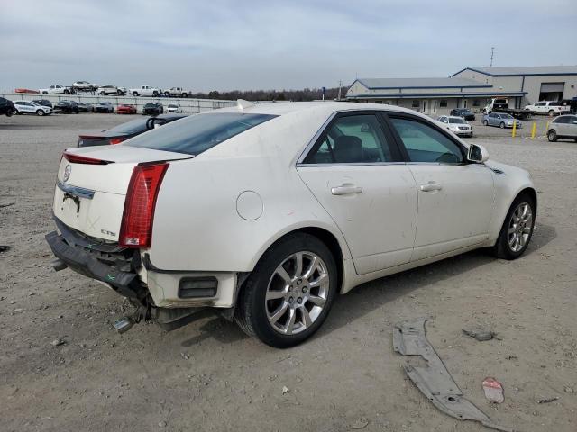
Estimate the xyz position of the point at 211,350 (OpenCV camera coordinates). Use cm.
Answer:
(-53, 93, 334)

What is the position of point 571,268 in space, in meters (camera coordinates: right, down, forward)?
(2.97, 0.55, 5.05)

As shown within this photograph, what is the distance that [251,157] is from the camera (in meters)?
3.12

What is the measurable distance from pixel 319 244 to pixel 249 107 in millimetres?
1388

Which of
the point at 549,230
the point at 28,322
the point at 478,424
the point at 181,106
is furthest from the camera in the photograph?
the point at 181,106

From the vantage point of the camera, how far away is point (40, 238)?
227 inches

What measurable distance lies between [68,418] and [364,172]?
2503 mm

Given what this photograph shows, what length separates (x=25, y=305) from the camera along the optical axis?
3949 millimetres

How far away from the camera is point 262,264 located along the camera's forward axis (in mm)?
3055

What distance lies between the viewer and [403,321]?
149 inches

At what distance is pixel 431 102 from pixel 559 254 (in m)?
76.9

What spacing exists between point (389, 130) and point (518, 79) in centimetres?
8703

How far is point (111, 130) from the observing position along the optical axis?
30.9ft

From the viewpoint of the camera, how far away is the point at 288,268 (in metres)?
3.30

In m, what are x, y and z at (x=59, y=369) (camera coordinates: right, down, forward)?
(-1.46, 0.98, 3.07)

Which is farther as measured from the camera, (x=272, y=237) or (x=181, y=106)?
(x=181, y=106)

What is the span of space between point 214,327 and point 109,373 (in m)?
0.86

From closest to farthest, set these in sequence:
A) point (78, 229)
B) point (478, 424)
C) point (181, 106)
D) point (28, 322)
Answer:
1. point (478, 424)
2. point (78, 229)
3. point (28, 322)
4. point (181, 106)

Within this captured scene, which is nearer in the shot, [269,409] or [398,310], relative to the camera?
[269,409]

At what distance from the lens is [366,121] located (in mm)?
3916

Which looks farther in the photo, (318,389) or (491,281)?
(491,281)

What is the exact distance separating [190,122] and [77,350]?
1.93 m

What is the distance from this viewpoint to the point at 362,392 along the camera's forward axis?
286cm
